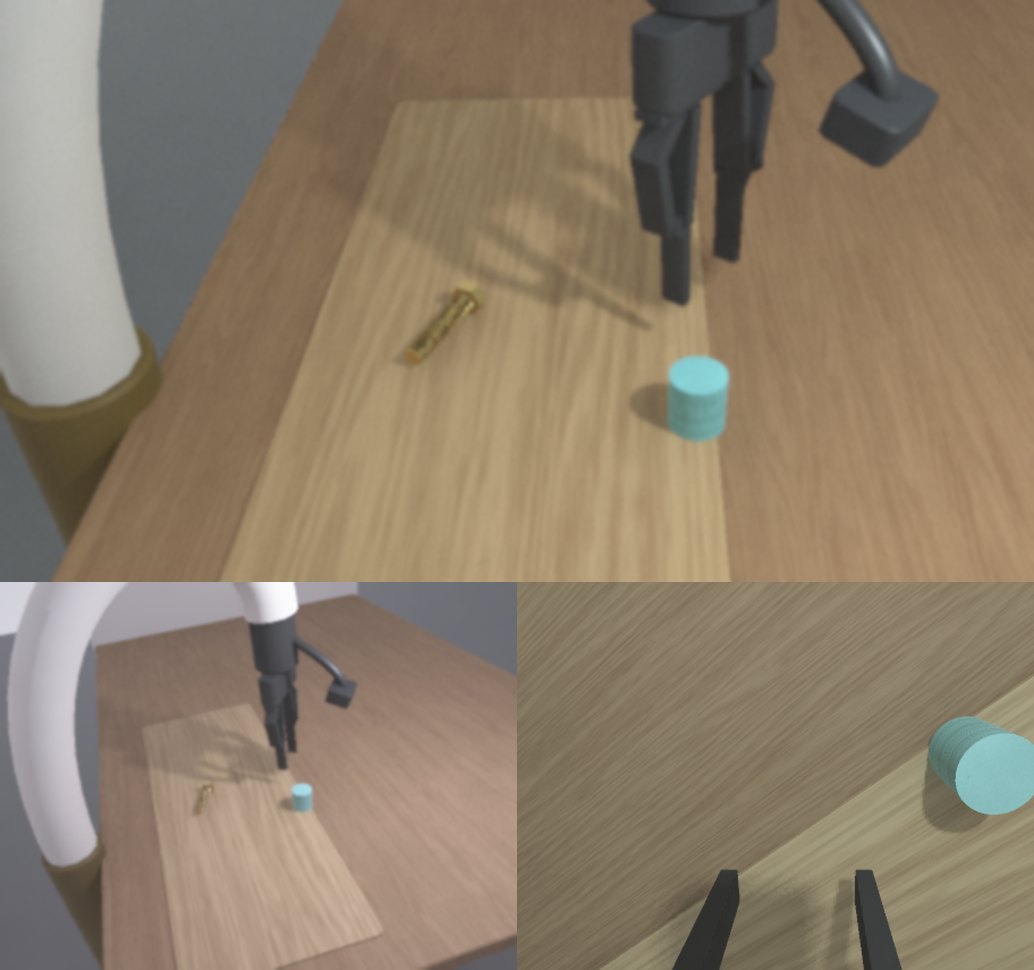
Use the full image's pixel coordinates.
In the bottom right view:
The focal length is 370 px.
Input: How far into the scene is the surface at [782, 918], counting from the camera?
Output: I'd say 19.6 cm.
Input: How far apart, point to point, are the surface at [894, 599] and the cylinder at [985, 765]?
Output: About 7.5 cm, straight-line.
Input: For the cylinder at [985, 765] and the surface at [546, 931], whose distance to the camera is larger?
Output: the surface at [546, 931]
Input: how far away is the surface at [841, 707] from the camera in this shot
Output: About 15.9 cm.
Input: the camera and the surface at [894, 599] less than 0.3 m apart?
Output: Yes
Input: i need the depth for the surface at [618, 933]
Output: 21.4 cm.
